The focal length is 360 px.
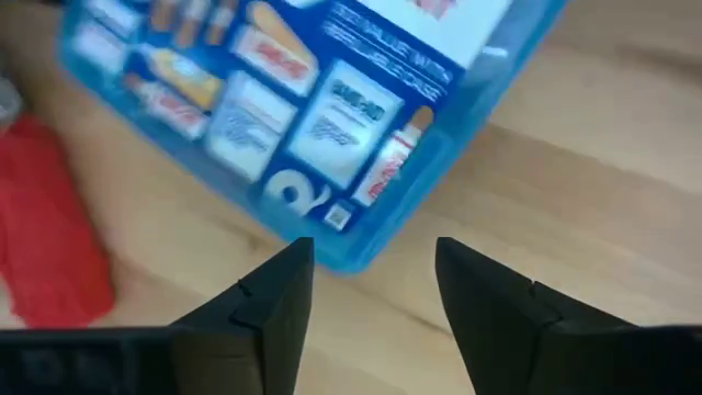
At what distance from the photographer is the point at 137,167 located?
0.183 meters

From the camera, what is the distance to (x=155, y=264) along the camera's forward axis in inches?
7.59

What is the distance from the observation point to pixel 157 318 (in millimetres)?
201

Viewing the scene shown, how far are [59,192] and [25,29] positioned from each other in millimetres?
89

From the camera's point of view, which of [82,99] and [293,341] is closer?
[293,341]

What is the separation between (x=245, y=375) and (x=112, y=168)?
0.594ft

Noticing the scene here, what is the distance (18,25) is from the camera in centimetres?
19.2

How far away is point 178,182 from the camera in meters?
0.179

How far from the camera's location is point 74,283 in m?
0.201

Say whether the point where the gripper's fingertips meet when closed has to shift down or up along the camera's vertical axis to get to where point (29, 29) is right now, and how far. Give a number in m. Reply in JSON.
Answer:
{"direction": "up", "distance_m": 0.109}

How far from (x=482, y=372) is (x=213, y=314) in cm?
6.1

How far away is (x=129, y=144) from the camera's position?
0.182 metres

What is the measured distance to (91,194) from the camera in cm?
19.7

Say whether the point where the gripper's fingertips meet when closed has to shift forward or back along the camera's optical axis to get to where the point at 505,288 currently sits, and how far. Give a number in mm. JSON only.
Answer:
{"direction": "back", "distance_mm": 35}

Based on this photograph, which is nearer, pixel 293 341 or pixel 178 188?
pixel 293 341

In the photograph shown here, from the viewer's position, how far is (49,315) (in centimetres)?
20.4

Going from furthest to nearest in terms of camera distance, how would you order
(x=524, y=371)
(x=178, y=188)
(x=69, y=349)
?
(x=178, y=188) → (x=524, y=371) → (x=69, y=349)

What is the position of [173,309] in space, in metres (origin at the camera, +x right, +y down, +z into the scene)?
(-0.097, 0.062, 0.197)

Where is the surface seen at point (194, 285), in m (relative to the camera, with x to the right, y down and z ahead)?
(-0.082, 0.046, 0.189)

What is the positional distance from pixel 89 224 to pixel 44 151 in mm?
45

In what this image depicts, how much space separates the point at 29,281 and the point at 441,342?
0.227 metres

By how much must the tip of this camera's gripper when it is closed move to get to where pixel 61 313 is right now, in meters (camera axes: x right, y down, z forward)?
(-0.176, 0.048, 0.095)

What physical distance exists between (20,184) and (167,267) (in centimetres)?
9.1

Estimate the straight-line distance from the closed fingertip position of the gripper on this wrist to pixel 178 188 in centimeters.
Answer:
12.2

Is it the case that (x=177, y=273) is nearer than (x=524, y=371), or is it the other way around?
(x=524, y=371)

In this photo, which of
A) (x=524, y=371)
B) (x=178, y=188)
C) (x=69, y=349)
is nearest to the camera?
(x=69, y=349)

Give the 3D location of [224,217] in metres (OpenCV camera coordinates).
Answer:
(-0.062, 0.010, 0.176)
